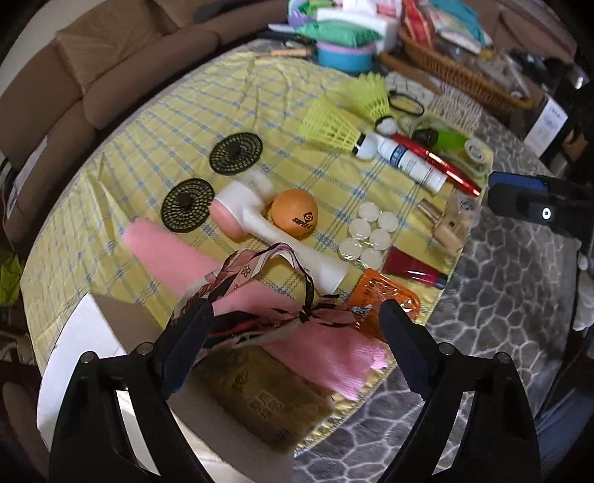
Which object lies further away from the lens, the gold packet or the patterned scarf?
patterned scarf
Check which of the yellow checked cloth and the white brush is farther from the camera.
yellow checked cloth
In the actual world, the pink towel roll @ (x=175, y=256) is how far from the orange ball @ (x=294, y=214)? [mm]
108
